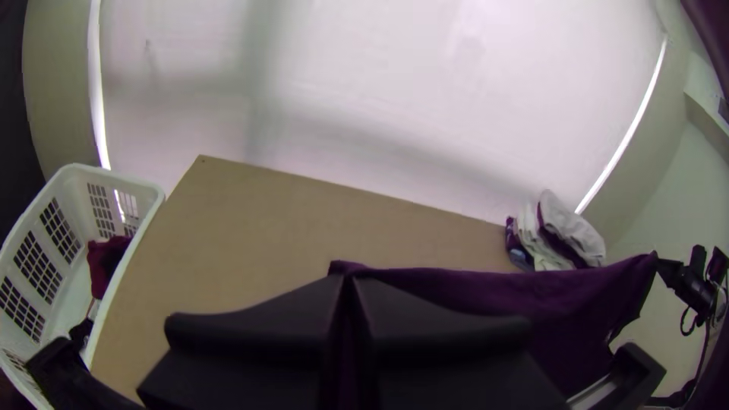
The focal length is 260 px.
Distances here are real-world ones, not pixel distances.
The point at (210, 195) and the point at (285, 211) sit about 16.5 centimetres from each other.
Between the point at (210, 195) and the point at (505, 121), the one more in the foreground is the point at (210, 195).
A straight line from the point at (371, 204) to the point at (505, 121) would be 44.5 centimetres long.
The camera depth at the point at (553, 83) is 50.4 centimetres.
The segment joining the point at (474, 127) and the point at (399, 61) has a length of 27.5 centimetres.
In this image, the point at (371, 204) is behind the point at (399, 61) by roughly 12.4 centimetres.
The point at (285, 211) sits 53.0 centimetres from the camera.
